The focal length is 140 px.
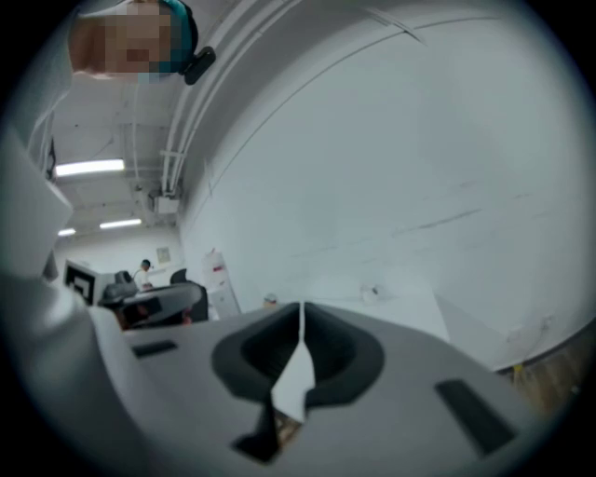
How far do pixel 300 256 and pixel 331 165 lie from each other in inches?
22.00

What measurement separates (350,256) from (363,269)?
9.1 cm

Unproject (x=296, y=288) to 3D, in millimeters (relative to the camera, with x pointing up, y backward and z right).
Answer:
(-375, -931, -29)

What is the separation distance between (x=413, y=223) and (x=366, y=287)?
0.357 metres

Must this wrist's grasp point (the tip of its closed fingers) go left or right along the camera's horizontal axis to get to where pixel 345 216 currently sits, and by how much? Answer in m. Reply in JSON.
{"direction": "right", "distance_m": 0.230}

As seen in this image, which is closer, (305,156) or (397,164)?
(397,164)

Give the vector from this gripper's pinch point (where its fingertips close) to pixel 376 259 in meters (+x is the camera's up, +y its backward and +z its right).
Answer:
(-0.066, -0.495, 0.360)

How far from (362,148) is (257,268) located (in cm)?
116.0

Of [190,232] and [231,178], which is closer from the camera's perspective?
[231,178]

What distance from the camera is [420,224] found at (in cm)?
47.2

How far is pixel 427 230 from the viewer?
45.6cm

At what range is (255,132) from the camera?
3.291ft

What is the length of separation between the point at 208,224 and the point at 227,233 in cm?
74.0

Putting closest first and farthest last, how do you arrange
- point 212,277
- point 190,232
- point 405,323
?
point 405,323
point 212,277
point 190,232

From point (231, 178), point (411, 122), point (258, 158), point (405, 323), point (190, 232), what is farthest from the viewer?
point (190, 232)

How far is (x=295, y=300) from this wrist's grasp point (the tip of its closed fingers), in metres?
0.948

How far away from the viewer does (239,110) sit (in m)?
1.136

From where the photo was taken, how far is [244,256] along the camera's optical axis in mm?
1306

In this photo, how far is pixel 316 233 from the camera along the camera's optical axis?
0.785m

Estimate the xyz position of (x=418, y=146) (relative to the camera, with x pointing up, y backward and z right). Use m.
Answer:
(0.361, -0.423, 0.487)

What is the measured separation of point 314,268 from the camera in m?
0.820

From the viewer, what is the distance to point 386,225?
562mm

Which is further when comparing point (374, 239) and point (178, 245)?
point (178, 245)

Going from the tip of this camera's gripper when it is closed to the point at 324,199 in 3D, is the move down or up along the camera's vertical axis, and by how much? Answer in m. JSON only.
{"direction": "up", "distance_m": 0.234}

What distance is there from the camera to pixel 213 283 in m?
1.539

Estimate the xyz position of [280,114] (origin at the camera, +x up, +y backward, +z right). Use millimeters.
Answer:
(858, -821, -143)

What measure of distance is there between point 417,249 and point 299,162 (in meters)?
0.762
